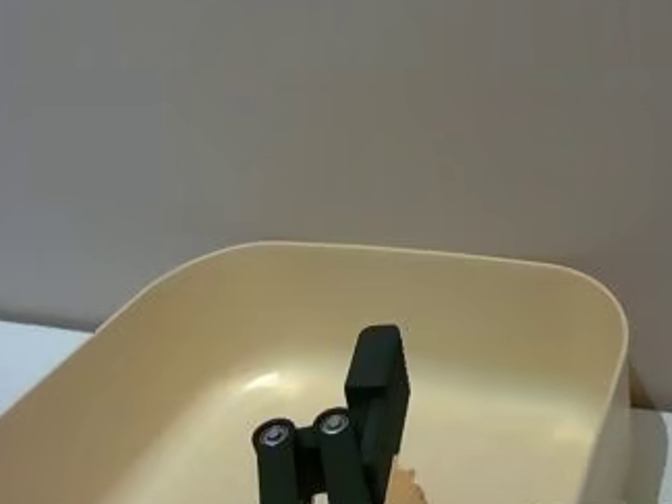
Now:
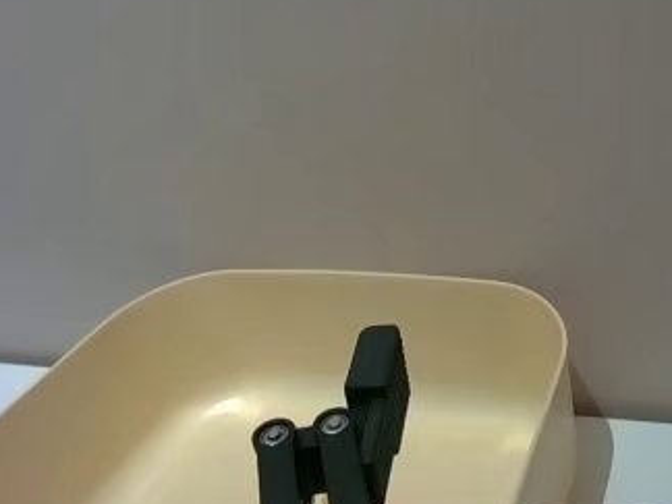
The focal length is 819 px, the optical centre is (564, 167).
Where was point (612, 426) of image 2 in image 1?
[666, 419]
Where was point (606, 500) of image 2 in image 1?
[661, 501]
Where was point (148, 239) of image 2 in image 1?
[189, 207]
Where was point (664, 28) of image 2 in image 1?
out of view
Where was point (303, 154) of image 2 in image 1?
[353, 124]
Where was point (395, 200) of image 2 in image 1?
[447, 175]
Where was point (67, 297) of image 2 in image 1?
[106, 263]
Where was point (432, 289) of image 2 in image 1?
[483, 270]
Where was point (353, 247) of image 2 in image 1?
[401, 224]
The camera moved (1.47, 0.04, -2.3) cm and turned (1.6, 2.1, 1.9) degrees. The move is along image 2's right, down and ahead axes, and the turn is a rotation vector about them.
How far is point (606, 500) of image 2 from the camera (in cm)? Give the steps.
Same point in image 1: (661, 501)
Lens distortion: small
With the camera's turn undone = (661, 501) rotated by (-1.6, -2.1, -1.9) degrees = (643, 524)
Parallax in x = 643 - 606 = 37 px
Pixels from centre = 643 - 564 = 79 px
Depth = (focal length * move right - pixels from centre * move ahead) / parallax = (819 * 1.47 - 79 * (-2.3)) / 37 = (1203.93 - (-181.7)) / 37 = 1385.63 / 37 = 37.4 cm
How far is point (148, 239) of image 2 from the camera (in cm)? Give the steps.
Same point in image 1: (189, 207)
Lens distortion: small
With the camera's turn undone = (189, 207) rotated by (-1.6, -2.1, -1.9) degrees = (153, 244)
Parallax in x = 153 - 148 = 5 px, too small to triangulate
Estimated depth ≈ 43.7 cm
